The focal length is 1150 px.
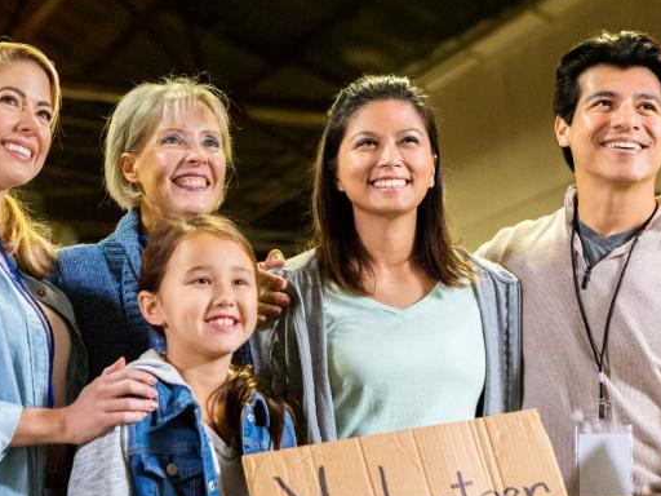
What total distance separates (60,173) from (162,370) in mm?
10243

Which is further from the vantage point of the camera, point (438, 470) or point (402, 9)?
point (402, 9)

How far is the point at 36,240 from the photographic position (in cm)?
211

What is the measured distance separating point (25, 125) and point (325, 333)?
0.64 m

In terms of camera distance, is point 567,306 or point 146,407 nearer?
point 146,407

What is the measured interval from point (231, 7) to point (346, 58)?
102cm

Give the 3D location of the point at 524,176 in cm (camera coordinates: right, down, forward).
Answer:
(145, -54, 862)

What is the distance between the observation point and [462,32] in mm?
8723

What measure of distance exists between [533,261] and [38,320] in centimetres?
94

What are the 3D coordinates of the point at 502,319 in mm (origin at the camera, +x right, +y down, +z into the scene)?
(318, 132, 2132)

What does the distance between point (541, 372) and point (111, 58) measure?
8.21m

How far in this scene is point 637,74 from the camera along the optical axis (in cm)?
217

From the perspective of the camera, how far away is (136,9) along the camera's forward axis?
351 inches

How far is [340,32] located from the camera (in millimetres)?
8778

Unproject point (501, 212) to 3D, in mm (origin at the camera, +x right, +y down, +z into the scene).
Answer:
(1328, -276, 8967)

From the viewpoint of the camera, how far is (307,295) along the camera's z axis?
212 cm

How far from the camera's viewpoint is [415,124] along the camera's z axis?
2181 mm

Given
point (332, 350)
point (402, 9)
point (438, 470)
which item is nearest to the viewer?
point (438, 470)

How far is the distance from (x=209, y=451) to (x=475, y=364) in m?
0.56

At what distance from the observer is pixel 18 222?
206 centimetres

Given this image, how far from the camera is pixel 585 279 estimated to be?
7.00 ft

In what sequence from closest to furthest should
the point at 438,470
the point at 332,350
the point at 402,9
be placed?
the point at 438,470 → the point at 332,350 → the point at 402,9

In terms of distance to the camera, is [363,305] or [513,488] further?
[363,305]
